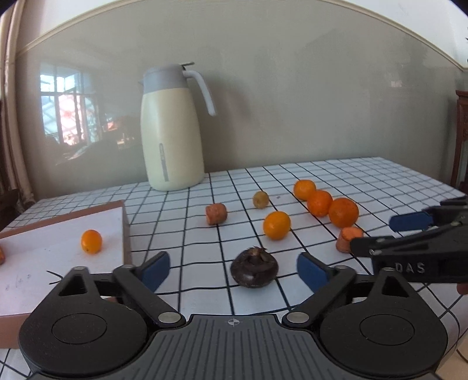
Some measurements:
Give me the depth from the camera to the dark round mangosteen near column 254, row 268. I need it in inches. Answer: Roughly 7 in.
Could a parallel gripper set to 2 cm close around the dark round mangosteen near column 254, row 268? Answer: No.
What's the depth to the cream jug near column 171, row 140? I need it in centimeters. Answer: Depth: 41 cm.
